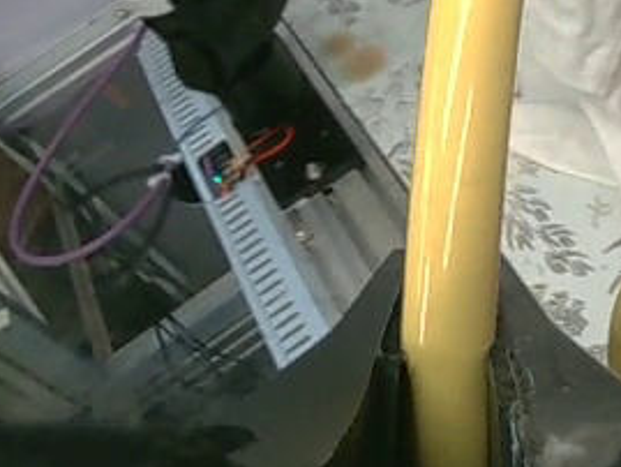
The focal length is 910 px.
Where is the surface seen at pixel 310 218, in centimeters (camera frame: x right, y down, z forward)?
(0.2, -1.2, 65.7)

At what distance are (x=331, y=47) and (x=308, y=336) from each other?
0.273m

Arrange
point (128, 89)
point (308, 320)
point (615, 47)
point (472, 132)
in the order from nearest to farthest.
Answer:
point (472, 132) < point (615, 47) < point (308, 320) < point (128, 89)

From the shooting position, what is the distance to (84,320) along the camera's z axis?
1268mm

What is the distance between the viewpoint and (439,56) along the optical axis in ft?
0.330

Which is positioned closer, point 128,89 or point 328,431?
point 328,431

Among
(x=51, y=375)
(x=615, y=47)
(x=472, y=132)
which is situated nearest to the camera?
(x=472, y=132)

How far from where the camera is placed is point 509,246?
56.1 cm

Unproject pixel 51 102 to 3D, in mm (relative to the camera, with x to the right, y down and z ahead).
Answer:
(-257, -134, 951)

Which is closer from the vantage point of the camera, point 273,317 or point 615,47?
point 615,47

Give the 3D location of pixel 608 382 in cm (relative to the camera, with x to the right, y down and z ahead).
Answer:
(2.9, 1.4, 8.6)

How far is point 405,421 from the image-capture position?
98 millimetres

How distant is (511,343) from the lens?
9.6 cm

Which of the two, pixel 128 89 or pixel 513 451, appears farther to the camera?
pixel 128 89

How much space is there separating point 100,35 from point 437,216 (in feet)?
2.904

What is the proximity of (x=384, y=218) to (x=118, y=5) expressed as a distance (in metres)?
0.469

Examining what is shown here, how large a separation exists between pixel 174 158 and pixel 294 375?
0.680 meters

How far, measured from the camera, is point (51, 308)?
125.6cm

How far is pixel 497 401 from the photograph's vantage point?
0.302 feet

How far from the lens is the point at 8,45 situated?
95.2cm

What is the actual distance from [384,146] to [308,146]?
6.1 centimetres

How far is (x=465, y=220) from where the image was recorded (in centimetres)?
9.8

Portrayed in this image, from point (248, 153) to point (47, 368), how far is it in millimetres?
667
